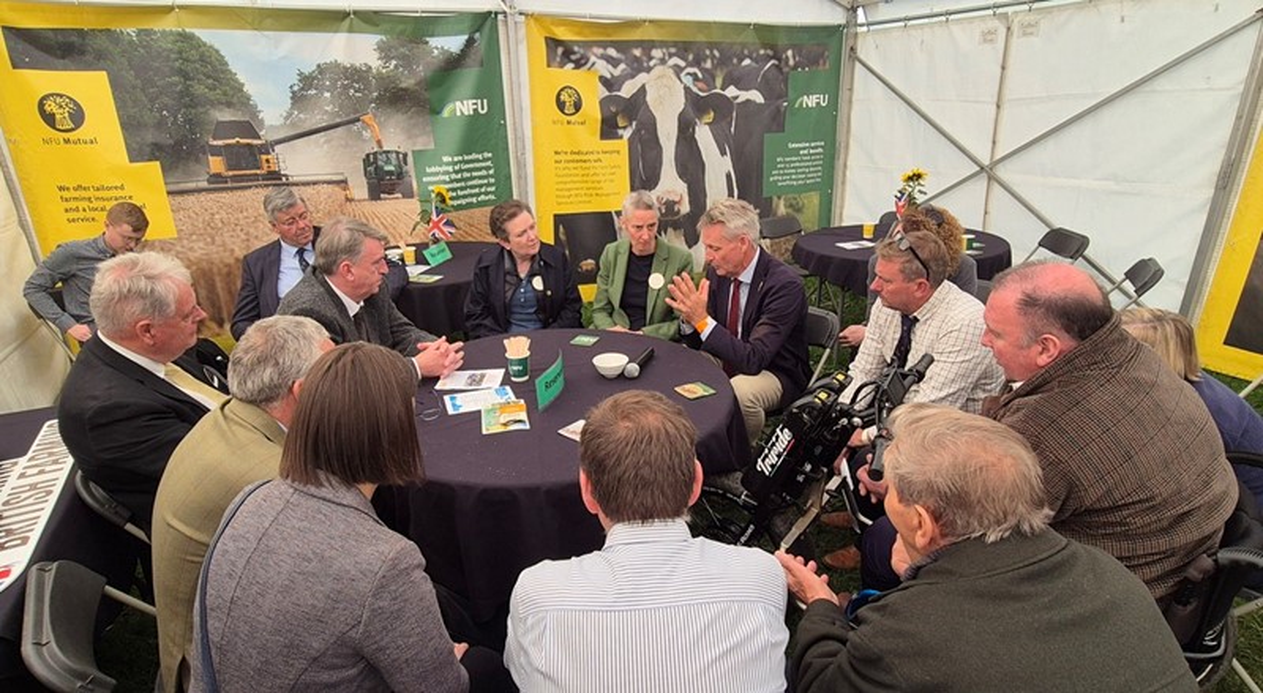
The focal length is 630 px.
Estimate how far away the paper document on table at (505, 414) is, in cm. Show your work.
Opposite edges: (480, 420), (528, 413)
Physical size ≈ 19.5 cm
Apparent size = √((528 - 480)² + (420 - 413)²) = 49 px
Depth = focal length × physical size / apparent size = 630 × 19.5 / 49 = 250.7 cm
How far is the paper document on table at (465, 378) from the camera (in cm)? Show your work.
Opposite edges: (437, 382), (503, 379)
Physical size ≈ 31.3 cm
Apparent size = √((503 - 437)² + (382 - 379)²) = 66 px
Depth = focal length × physical size / apparent size = 630 × 31.3 / 66 = 298.8 cm
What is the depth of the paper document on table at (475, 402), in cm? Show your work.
Opposite edges: (444, 406), (514, 394)
Physical size ≈ 30.9 cm
Apparent size = √((514 - 444)² + (406 - 394)²) = 71 px
Depth = focal length × physical size / apparent size = 630 × 30.9 / 71 = 274.2 cm
